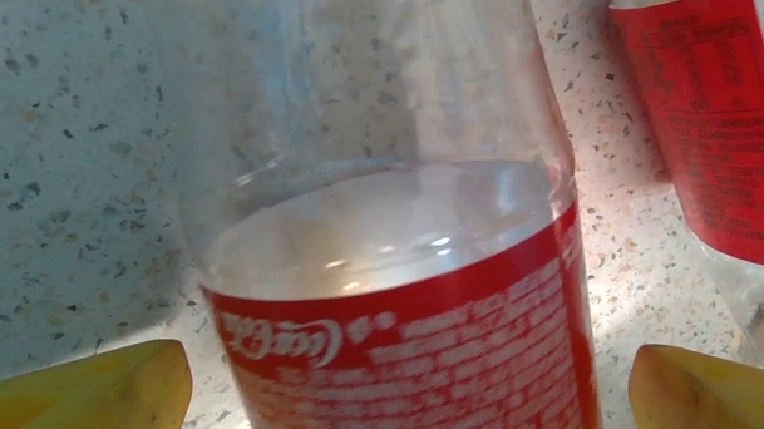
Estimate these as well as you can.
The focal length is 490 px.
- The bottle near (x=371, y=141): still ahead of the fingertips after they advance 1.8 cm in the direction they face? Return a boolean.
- true
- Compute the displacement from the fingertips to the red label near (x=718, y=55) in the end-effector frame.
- 6 cm to the right, 5 cm up, 3 cm forward
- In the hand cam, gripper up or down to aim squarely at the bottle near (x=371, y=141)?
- up
